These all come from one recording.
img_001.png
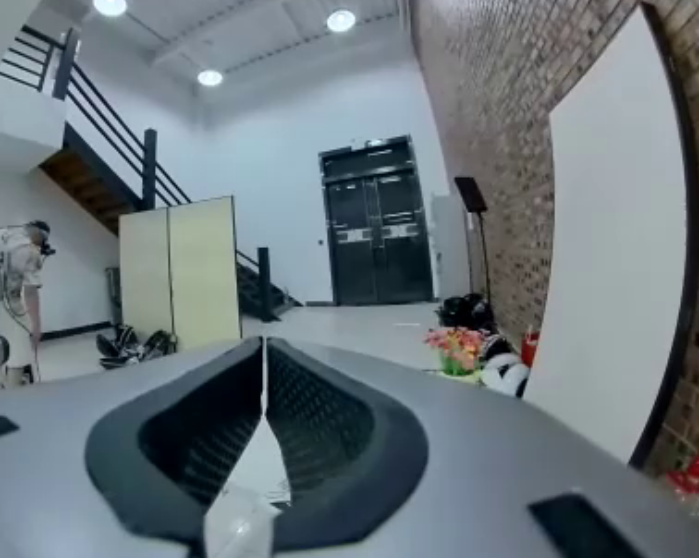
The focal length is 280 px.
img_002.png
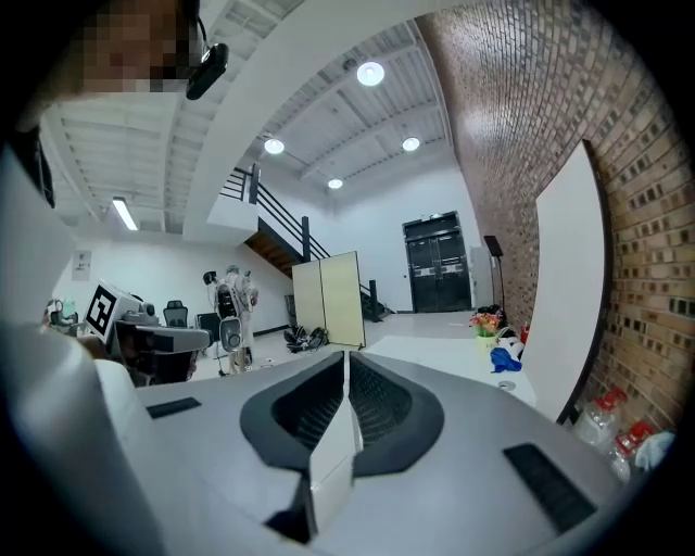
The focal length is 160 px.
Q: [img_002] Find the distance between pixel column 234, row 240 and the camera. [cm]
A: 338
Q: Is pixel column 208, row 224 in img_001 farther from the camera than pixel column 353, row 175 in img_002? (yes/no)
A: No
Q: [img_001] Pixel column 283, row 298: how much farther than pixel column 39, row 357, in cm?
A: 380
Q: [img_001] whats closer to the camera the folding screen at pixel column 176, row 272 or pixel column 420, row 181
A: folding screen at pixel column 176, row 272
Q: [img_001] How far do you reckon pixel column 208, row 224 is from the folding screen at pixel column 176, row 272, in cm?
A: 70
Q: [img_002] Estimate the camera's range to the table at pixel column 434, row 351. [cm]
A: 79
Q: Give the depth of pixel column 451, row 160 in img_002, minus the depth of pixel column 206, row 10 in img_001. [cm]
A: 143
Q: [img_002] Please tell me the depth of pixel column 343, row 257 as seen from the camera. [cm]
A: 316
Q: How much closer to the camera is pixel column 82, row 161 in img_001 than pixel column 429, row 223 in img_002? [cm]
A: 293
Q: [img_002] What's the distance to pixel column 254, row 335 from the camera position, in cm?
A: 392
